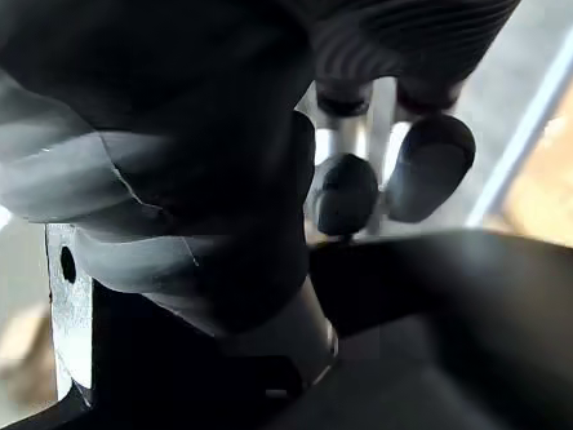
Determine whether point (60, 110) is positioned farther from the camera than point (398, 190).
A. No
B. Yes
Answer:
A
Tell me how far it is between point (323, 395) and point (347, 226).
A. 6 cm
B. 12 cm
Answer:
A
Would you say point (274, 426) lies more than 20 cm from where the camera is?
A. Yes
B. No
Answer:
B
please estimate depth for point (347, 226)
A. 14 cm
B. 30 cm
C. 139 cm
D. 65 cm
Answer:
A
